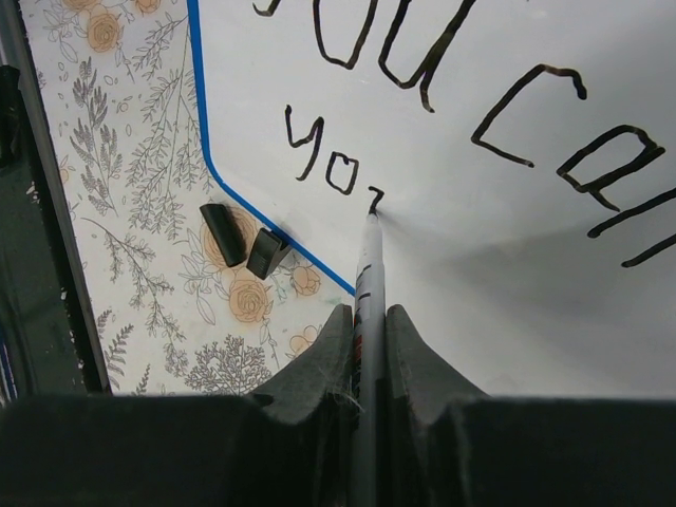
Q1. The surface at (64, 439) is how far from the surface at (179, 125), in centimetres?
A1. 30.3

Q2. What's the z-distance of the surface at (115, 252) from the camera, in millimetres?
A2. 320

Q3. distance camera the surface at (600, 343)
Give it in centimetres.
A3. 15.4

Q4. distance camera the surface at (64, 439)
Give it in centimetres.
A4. 3.3

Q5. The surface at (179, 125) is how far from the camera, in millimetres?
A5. 308

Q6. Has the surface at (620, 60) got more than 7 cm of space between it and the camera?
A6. yes

